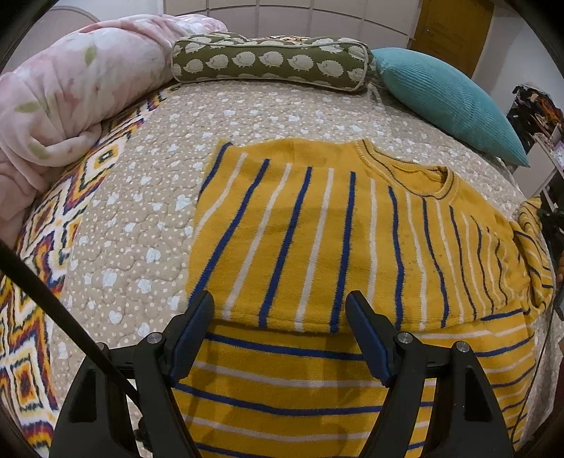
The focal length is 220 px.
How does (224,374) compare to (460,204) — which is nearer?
(224,374)

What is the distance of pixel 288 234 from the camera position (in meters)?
0.15

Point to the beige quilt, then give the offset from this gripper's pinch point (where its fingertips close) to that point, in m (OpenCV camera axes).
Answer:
(141, 218), offset (-0.130, -0.051, 0.043)

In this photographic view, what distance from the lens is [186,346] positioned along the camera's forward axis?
0.08 m

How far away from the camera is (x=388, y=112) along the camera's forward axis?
312 mm

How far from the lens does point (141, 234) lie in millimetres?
167

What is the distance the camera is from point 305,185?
0.18 m

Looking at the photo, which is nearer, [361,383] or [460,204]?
[361,383]

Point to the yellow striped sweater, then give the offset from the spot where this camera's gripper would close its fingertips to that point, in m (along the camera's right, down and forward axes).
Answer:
(338, 229), offset (0.043, -0.040, 0.027)

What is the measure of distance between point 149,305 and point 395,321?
0.580 ft

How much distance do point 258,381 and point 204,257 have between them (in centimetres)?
8.9

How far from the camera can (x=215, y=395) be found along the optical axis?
10.5 cm

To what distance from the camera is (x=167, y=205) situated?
18.5cm

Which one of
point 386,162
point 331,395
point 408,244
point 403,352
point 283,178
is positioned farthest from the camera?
point 386,162

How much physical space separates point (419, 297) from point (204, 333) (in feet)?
0.47

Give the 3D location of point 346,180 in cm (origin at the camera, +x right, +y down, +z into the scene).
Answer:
(5.9, -5.0, 18.4)

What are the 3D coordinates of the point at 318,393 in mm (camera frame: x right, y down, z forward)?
(23, 98, 109)

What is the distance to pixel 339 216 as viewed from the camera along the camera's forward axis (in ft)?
0.54

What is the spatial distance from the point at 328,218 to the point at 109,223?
0.21m
